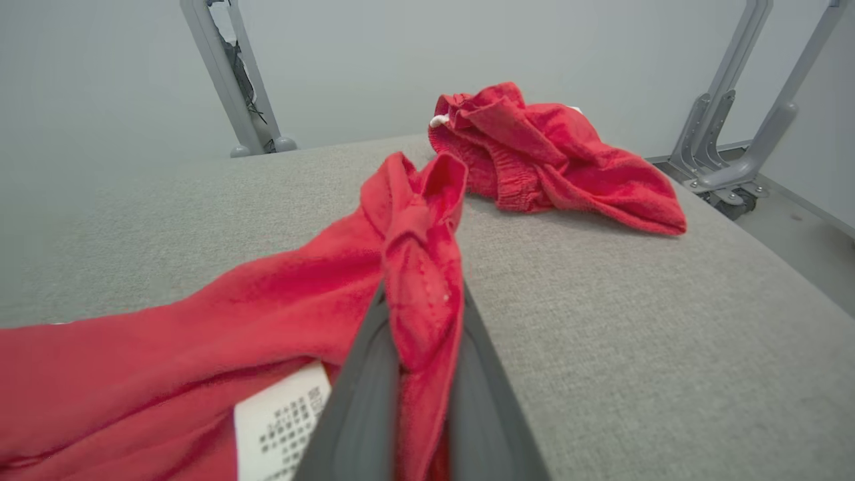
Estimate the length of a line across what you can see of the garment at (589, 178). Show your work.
Real size ≈ 19.7 cm
Opposite edges: (434, 117), (684, 216)
Size in pixels = sqrt((684 - 434)^2 + (216 - 117)^2) = 269 px
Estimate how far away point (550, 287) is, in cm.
17.9
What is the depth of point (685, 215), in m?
0.227
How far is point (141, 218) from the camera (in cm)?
23.6
